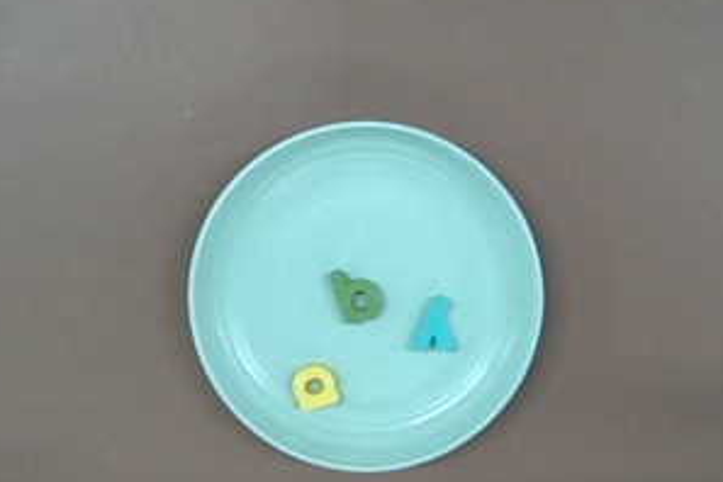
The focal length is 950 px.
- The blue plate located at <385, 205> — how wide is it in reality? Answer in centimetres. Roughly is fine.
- 20 cm.
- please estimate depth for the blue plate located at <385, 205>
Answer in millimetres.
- 539 mm.
